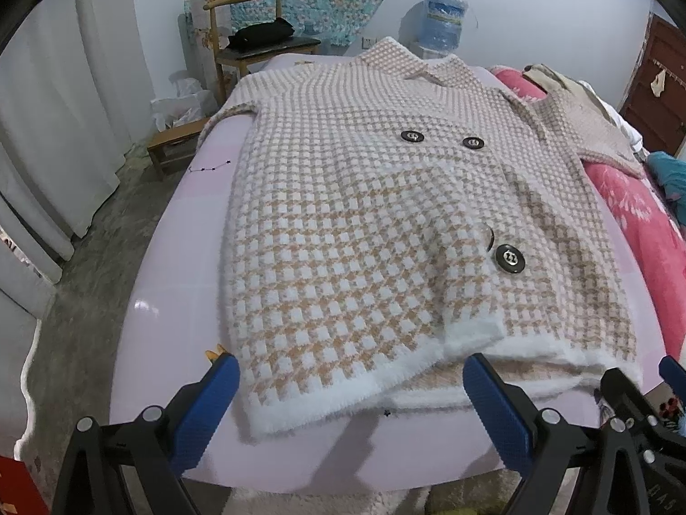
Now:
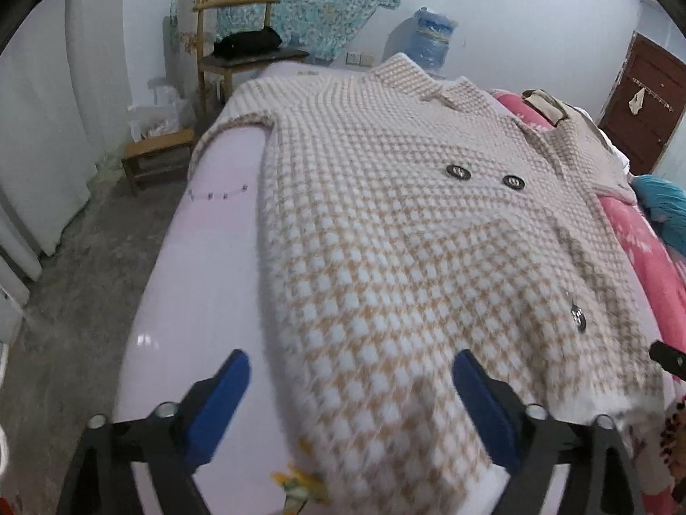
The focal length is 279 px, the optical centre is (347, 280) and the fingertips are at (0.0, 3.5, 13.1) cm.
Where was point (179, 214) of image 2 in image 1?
[179, 188]
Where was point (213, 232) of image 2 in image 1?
[200, 195]
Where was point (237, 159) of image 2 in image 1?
[227, 141]
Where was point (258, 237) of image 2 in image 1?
[230, 198]
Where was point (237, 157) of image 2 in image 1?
[227, 139]
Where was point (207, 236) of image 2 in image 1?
[196, 198]
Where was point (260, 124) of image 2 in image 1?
[250, 112]
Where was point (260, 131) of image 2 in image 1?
[249, 117]
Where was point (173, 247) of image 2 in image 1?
[169, 215]
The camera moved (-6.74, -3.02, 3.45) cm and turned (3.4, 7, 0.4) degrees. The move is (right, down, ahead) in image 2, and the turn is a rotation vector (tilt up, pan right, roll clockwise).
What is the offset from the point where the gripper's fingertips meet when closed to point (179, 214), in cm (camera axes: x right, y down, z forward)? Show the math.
In image 1: (179, 188)
Lens distortion: too large to triangulate
Depth ≈ 16.7 cm
Right of the camera ≈ -11.9 cm
Down from the camera ≈ -4.7 cm
From the fingertips = (right, down, depth) - fingertips = (-11.9, -4.7, 16.7) - (0.0, 3.5, 13.1) = (-11.9, -8.2, 3.6) cm
Is that point where the fingertips would close? no
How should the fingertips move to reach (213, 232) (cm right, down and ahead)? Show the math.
In image 1: (200, 195)
Lens distortion: too large to triangulate
Depth ≈ 16.1 cm
Right of the camera ≈ -8.6 cm
Down from the camera ≈ -3.1 cm
From the fingertips = (right, down, depth) - fingertips = (-8.6, -3.1, 16.1) - (0.0, 3.5, 13.1) = (-8.6, -6.6, 3.0) cm
Is that point where the fingertips would close? no
